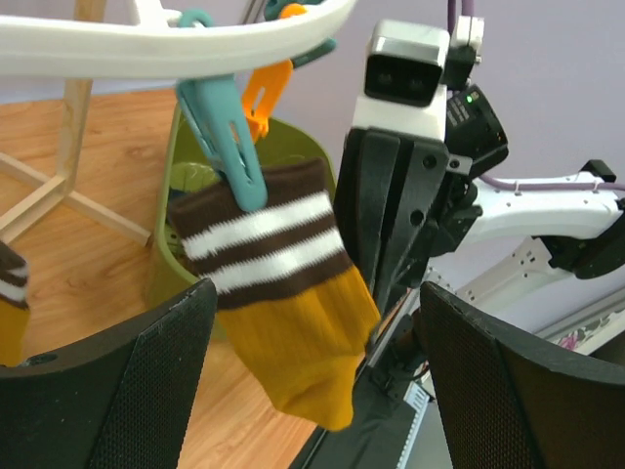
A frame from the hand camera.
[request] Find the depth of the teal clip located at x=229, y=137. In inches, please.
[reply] 5.7 in
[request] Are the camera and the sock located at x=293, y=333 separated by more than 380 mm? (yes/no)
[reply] no
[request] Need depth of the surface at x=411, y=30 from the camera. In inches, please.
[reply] 7.9 in
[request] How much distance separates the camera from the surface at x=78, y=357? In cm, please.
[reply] 7.4 cm
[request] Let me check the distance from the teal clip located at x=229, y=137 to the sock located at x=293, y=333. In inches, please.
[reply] 3.9 in
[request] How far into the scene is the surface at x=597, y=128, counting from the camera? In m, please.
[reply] 0.671 m
